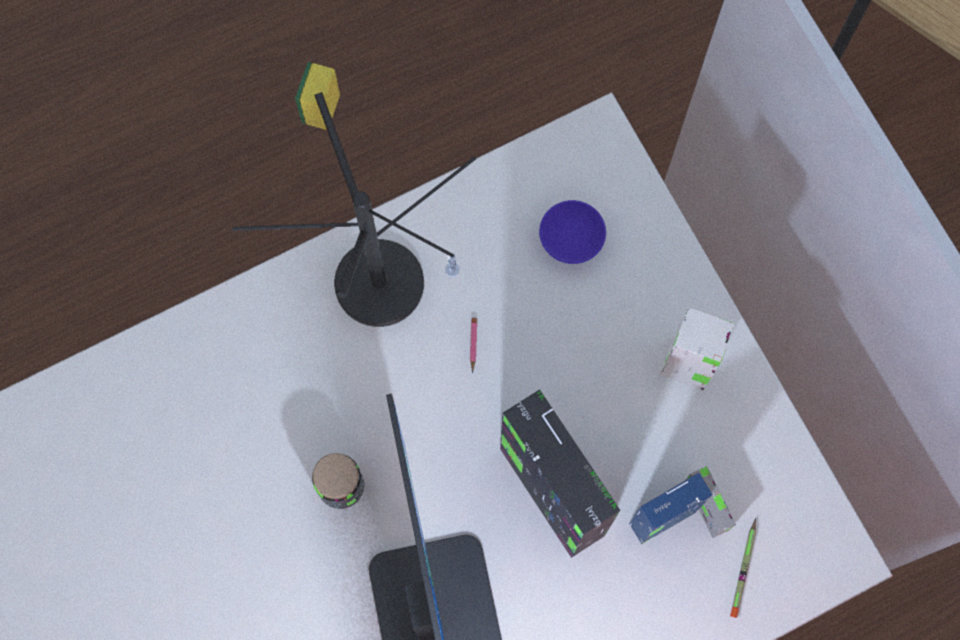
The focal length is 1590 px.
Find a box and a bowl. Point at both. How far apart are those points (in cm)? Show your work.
Box: pixel (714, 507), depth ~ 228.3 cm
Bowl: pixel (572, 232), depth ~ 245.9 cm
Offset across the image ~ 44.8 cm
Depth offset = 245.9 - 228.3 = 17.6 cm
Total distance = sqrt(offset across the image**2 + depth offset**2) = sqrt(44.8**2 + 17.6**2) = 48.1 cm
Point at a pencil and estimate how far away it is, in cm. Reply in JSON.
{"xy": [473, 342], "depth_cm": 240.9}
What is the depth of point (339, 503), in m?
2.294
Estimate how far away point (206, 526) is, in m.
2.347
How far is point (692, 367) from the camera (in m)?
2.300
